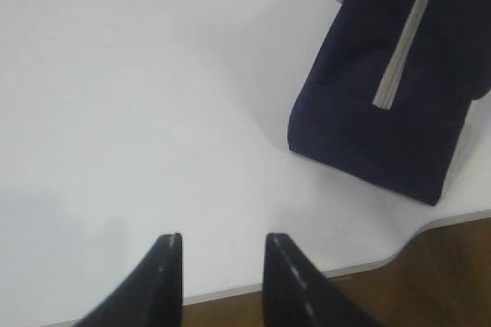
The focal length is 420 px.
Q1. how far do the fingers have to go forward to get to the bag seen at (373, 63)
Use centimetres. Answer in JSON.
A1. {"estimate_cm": 20}

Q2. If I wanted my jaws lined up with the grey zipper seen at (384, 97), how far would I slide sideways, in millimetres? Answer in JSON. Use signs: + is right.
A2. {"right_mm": 118}

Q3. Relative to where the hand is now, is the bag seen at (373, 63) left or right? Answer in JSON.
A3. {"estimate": "right"}

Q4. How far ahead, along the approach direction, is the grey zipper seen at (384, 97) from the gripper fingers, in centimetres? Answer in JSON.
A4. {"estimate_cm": 20}

